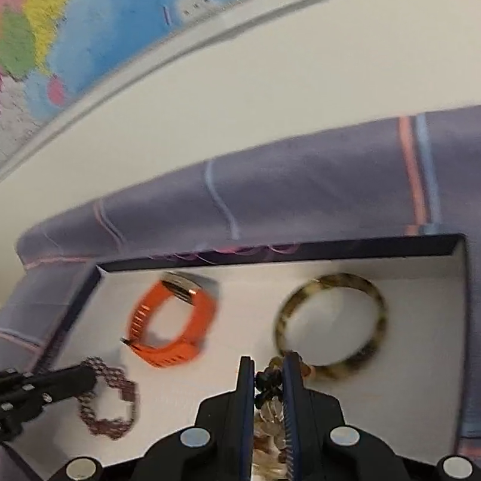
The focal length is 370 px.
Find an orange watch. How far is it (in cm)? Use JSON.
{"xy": [185, 348], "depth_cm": 21.4}
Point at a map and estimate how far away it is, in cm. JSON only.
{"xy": [16, 11], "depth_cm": 21.1}
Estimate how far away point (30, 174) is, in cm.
41.9
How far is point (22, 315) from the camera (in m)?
0.394
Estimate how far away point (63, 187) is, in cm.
41.5
